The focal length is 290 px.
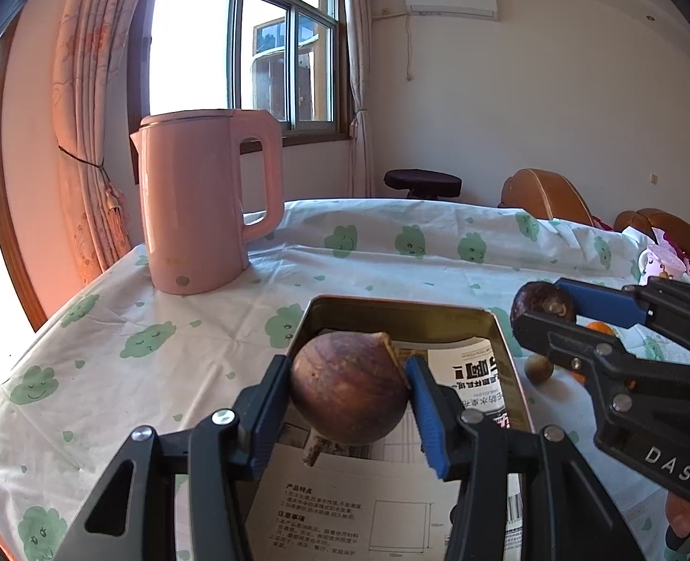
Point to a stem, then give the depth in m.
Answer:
[312,449], 0.109 m

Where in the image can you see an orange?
(601, 328)

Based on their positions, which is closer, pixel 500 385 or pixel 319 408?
pixel 319 408

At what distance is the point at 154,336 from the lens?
24.0cm

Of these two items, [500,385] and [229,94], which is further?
[229,94]

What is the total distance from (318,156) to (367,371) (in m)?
1.93

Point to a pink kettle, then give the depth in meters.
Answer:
(201, 202), 0.283 meters

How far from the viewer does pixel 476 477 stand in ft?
0.17

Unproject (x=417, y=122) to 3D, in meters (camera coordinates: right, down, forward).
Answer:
(0.613, -1.353, 2.141)

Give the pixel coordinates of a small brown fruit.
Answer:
(538, 368)

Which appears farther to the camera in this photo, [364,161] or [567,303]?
[364,161]

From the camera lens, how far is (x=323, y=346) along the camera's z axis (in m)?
0.10

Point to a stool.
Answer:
(422, 184)

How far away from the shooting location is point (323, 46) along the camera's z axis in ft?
5.59

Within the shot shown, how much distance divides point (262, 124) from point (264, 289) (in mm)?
192

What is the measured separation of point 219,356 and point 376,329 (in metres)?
0.14

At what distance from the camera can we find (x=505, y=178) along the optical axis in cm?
206.1

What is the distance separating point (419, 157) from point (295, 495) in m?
2.54

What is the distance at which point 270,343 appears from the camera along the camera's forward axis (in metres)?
0.24

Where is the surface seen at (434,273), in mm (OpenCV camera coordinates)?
(112, -9, 348)

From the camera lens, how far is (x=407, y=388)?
0.10 meters

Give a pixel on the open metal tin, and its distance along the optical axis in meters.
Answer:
(399, 308), 0.222 meters

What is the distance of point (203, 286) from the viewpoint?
310 mm
